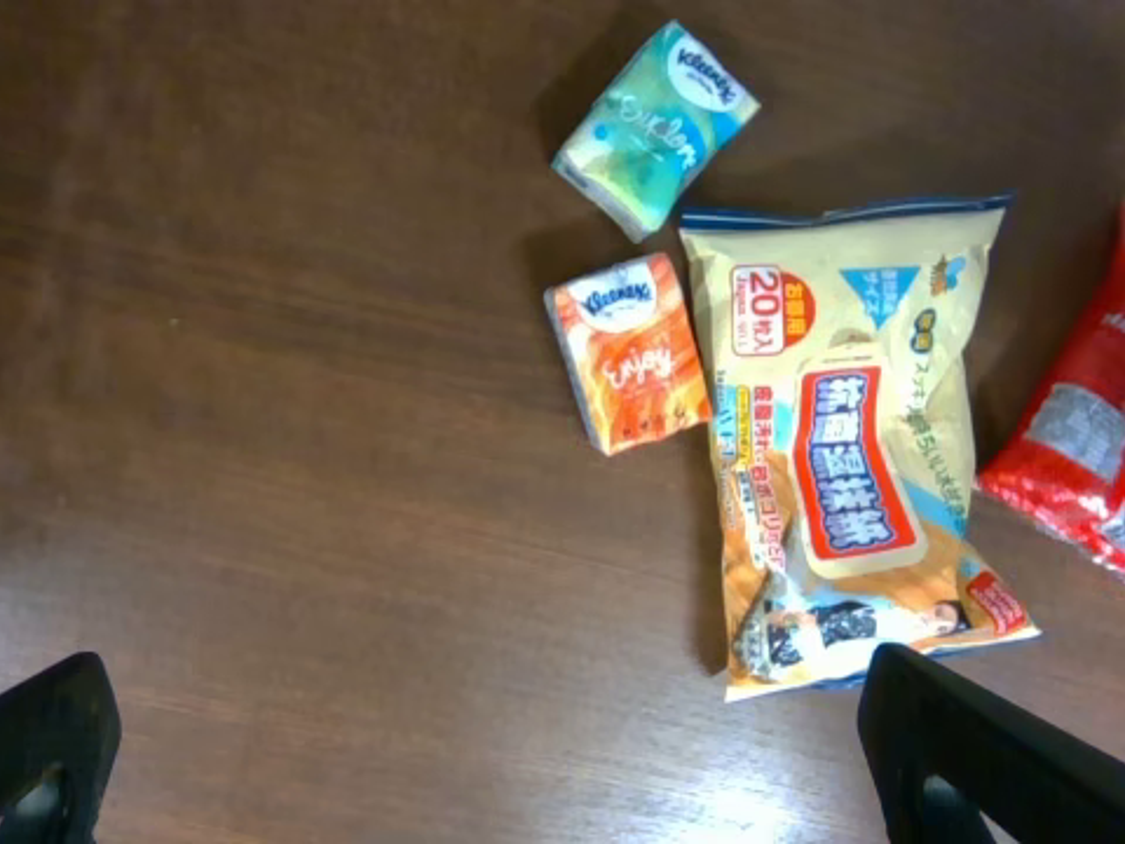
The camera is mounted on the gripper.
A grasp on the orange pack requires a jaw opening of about 5.3 cm.
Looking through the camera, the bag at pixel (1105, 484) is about 34.0 cm away.
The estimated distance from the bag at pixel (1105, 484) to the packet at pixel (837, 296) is 15.6 cm.
